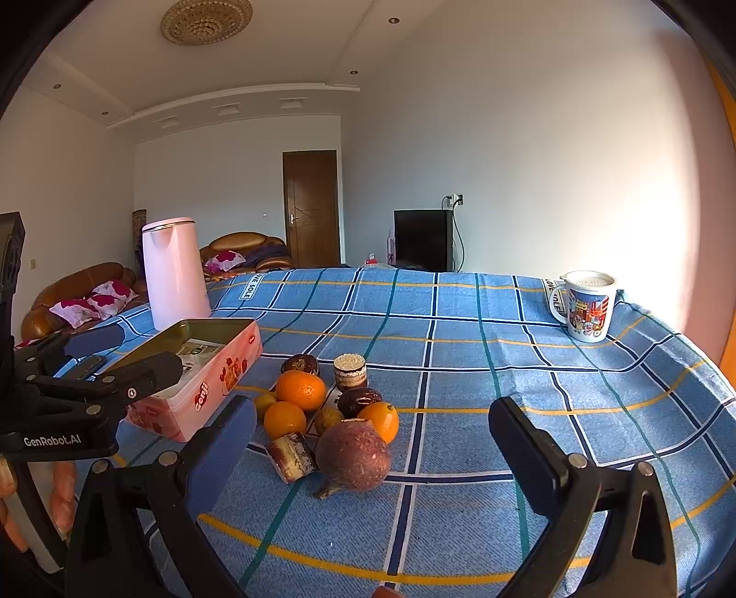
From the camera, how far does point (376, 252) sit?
3261mm

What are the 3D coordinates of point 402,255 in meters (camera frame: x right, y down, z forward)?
(0.247, -0.492, 2.231)

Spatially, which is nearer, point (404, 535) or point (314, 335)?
point (404, 535)

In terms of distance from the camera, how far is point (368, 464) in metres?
0.154

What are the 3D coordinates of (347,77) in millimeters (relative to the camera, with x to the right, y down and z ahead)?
(-292, -2977, 2570)

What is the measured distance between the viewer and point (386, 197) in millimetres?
2745

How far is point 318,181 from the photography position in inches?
163.61

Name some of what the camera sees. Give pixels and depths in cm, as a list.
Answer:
- large purple-brown fruit [353,456]: 15.5 cm
- pink kettle [175,272]: 43.9 cm
- printed mug [586,306]: 33.3 cm
- open pink tin [202,382]: 23.0 cm

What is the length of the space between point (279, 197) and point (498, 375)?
175.42 inches

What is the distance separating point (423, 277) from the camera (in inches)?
20.66

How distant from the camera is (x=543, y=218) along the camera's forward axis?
1099 mm

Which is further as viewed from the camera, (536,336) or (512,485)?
(536,336)

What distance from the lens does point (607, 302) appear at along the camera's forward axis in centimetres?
31.3

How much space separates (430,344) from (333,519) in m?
0.271

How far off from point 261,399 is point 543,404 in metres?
0.268

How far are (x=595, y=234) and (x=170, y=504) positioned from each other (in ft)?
4.324

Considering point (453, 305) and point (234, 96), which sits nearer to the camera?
point (453, 305)

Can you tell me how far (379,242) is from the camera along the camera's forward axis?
10.209ft
